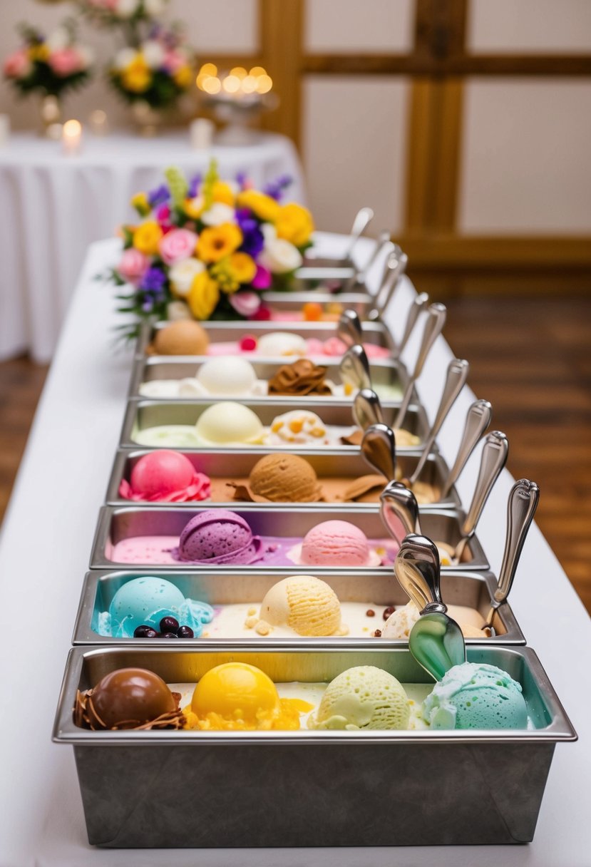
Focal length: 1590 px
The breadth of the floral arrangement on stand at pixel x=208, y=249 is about 10.4 inches.
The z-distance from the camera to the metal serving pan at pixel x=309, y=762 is 39.4 inches.
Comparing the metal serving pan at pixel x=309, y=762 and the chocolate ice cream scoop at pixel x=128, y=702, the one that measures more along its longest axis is the metal serving pan.
